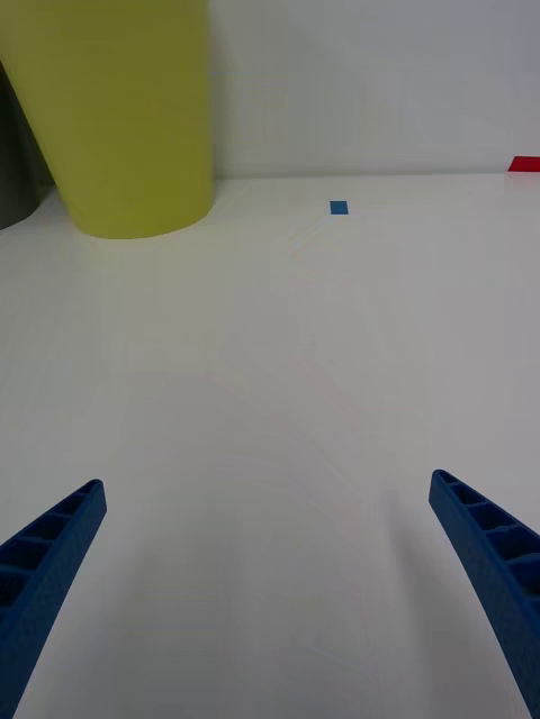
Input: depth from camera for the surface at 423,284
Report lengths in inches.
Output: 14.0
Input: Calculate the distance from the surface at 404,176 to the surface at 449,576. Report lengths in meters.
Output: 0.510
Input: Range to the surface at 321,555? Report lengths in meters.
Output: 0.188
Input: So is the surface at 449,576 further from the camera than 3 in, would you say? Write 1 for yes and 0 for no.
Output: 1
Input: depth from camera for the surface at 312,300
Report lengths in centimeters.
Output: 34.5
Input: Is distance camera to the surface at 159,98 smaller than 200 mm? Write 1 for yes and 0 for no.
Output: 0
